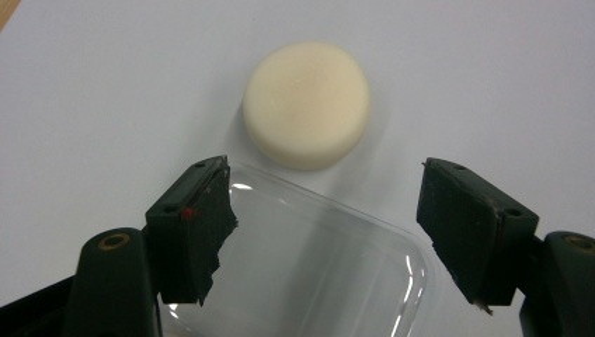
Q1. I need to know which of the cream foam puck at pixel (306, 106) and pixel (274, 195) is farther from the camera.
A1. My answer is pixel (274, 195).

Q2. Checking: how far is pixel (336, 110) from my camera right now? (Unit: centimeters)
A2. Around 14.6cm.

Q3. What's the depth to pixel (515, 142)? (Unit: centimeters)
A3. Estimated at 16.7cm.

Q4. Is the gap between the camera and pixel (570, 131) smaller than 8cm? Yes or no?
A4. No

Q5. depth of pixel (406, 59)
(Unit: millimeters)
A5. It's roughly 185mm from the lens.

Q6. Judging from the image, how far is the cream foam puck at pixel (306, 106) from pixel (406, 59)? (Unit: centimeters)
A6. About 8.1cm apart.

